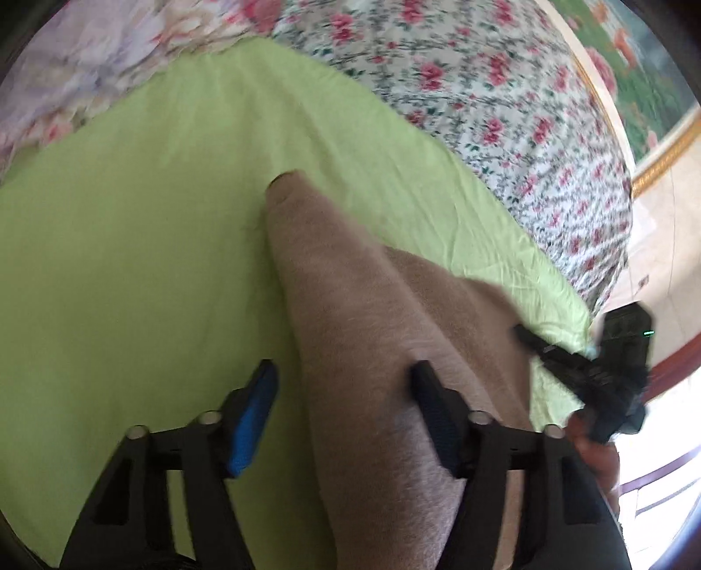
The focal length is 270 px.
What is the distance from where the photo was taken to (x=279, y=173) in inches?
8.42

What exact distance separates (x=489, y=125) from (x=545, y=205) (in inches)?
10.28

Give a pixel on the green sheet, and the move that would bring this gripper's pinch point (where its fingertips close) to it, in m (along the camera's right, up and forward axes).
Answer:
(132,263), offset (-0.128, 0.053, -0.006)

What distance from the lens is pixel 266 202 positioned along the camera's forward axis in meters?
0.190

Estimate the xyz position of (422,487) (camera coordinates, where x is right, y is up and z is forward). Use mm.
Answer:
(31, -79, 87)

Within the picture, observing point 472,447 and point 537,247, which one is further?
point 537,247

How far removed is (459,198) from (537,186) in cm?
24.5

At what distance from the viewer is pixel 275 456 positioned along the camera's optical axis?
128mm

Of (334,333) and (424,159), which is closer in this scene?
(334,333)

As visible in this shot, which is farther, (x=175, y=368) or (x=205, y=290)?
(x=205, y=290)

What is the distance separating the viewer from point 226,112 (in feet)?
0.655

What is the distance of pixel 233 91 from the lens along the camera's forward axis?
210mm

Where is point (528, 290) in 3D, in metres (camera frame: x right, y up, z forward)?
(0.374, 0.007, 0.466)

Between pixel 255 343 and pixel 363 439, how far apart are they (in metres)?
0.086

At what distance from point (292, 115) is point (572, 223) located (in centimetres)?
71.3

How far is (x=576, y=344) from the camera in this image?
2.044 ft

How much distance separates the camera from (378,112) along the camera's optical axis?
331mm

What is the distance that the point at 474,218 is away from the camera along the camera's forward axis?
1.313 feet
